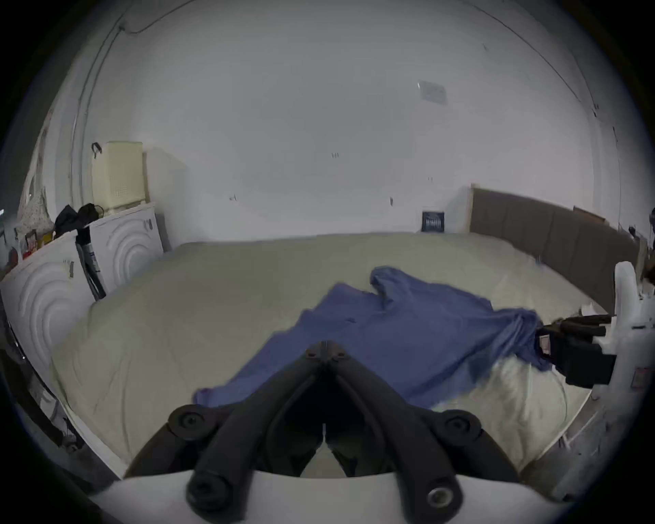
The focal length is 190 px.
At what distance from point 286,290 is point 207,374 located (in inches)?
12.01

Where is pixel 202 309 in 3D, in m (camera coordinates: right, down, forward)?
(-0.333, 0.125, 0.436)

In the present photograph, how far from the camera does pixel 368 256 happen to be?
744 mm

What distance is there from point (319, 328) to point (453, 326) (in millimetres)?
277

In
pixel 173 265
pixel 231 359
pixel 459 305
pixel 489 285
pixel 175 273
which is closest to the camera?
pixel 231 359

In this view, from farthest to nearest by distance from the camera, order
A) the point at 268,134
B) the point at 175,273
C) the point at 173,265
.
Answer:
the point at 268,134 > the point at 173,265 > the point at 175,273

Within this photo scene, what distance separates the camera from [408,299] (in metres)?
0.424

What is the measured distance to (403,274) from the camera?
528mm

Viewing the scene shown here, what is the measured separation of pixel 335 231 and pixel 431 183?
0.704m

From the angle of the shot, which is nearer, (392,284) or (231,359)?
(231,359)

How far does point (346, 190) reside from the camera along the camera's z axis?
3.543 ft

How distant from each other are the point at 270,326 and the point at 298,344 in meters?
0.086

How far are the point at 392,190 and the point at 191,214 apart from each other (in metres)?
1.328

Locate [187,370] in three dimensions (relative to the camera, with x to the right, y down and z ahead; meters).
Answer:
(-0.263, 0.202, 0.262)

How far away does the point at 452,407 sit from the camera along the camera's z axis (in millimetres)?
184

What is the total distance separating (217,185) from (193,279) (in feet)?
2.375

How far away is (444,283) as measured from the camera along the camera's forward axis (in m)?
0.503

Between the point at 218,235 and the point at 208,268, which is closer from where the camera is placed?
the point at 208,268

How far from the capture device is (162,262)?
0.788 meters

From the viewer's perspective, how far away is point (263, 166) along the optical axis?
3.310 ft

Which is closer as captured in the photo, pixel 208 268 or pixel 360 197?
pixel 208 268

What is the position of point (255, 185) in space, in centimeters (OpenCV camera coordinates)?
(-43.1, -46.5, 104.7)

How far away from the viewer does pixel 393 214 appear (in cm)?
113.8
